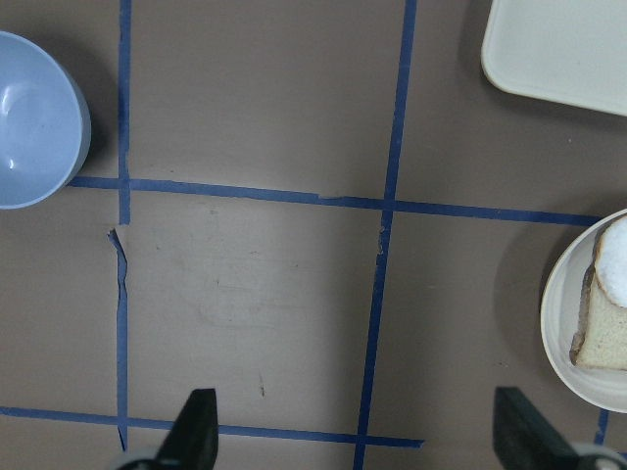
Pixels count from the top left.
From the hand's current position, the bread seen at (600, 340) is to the right.
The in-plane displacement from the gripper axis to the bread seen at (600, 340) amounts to 247 mm right and 67 mm down.
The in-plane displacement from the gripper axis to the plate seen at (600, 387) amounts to 256 mm right and 116 mm down.
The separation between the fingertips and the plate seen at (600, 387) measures 384 mm.
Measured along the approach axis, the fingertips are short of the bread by 253 mm.
